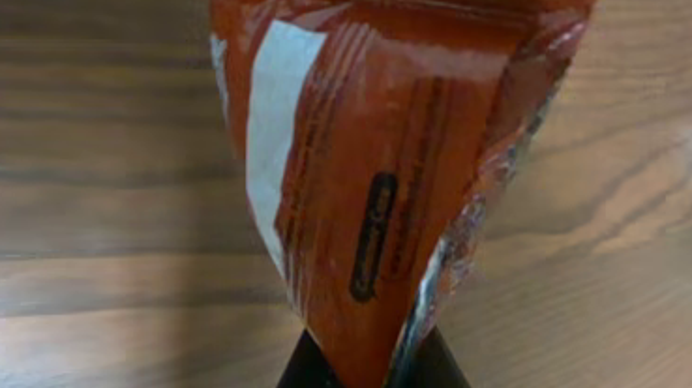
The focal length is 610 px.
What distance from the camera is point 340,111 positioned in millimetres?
75

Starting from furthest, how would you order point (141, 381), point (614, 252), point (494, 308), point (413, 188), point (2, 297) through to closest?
1. point (614, 252)
2. point (494, 308)
3. point (141, 381)
4. point (2, 297)
5. point (413, 188)

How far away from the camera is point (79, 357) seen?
0.166 m

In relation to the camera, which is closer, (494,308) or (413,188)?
(413,188)

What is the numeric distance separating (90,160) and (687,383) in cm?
36.1

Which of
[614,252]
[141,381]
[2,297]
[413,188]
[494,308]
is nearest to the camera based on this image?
[413,188]

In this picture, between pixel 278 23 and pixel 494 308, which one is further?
pixel 494 308

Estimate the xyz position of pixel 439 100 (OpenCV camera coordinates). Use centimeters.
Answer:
(1.0, -1.0, 6.7)

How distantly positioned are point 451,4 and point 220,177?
0.391 ft

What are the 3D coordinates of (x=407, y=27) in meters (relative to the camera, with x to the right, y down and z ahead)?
(0.008, -0.021, 0.073)

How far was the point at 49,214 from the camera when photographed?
15.8cm

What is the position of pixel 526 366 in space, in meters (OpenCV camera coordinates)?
(0.080, 0.076, 0.277)

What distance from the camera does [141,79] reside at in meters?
0.167

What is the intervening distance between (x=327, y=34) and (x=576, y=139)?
0.775 feet

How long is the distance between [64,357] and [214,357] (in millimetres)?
42

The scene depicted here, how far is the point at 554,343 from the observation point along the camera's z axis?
288 millimetres

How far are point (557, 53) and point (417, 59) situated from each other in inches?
0.66

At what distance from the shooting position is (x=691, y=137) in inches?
13.84

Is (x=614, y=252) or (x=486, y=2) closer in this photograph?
(x=486, y=2)

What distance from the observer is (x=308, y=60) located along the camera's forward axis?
8.0 centimetres

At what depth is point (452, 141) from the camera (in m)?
0.066

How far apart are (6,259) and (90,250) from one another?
20mm

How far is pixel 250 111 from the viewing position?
0.088m
